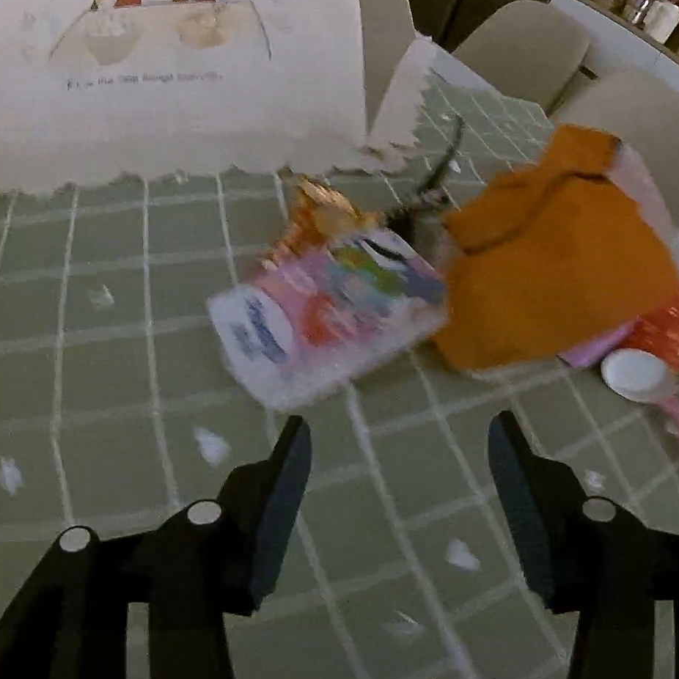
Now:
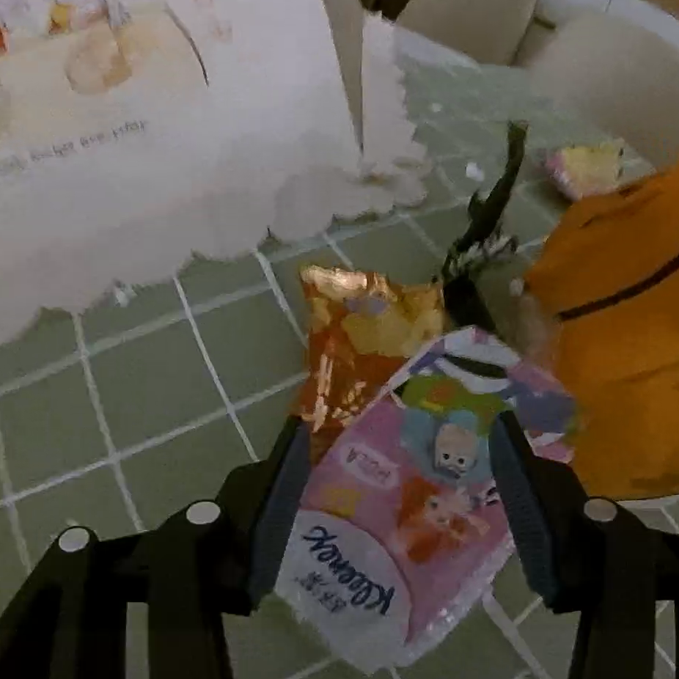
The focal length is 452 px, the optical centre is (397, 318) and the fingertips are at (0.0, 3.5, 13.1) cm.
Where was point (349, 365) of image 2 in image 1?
[308, 233]
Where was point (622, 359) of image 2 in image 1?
[491, 275]
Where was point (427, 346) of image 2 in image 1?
[356, 231]
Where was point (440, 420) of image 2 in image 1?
[352, 272]
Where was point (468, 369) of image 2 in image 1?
[380, 252]
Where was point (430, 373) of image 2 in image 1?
[355, 247]
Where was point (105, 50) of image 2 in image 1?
[207, 22]
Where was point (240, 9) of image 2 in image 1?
[302, 14]
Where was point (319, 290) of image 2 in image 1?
[304, 191]
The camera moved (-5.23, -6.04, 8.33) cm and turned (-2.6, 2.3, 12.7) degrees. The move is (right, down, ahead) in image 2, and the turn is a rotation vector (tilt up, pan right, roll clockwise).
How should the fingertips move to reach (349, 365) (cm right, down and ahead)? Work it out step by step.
In image 1: (308, 233)
Lens distortion: small
Corrected for the turn = (308, 233) rotated by (2.6, -2.3, -12.7) degrees = (269, 235)
Disparity in y = 235 − 365 = -130 px
Pixels from centre = 235 − 318 = -83 px
Depth = (focal length × move down − pixels from centre × move ahead) / disparity = (452 × (-6.04) − (-83) × 8.33) / (-130) = (-2730.08 − (-691.39)) / (-130) = -2038.69 / (-130) = 15.7 cm
Right of the camera = (x − centre x) × depth / focal length = (349 − 397) × 15.7 / 452 = -1.7 cm
Down from the camera = (y − centre y) × depth / focal length = (365 − 318) × 15.7 / 452 = 1.6 cm
From the fingertips = (right, down, depth) − fingertips = (-1.7, 1.6, 15.7) − (0.0, 3.5, 13.1) = (-1.7, -1.9, 2.6) cm
Is that point where the fingertips would close? no
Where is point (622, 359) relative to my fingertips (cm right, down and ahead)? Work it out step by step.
In image 1: (491, 275)
Lens distortion: too large to triangulate
Depth ≈ 14.5 cm
Right of the camera ≈ 7.9 cm
Down from the camera ≈ 1.5 cm
From the fingertips = (right, down, depth) − fingertips = (7.9, 1.5, 14.5) − (0.0, 3.5, 13.1) = (7.9, -2.0, 1.4) cm
Is that point where the fingertips would close? no
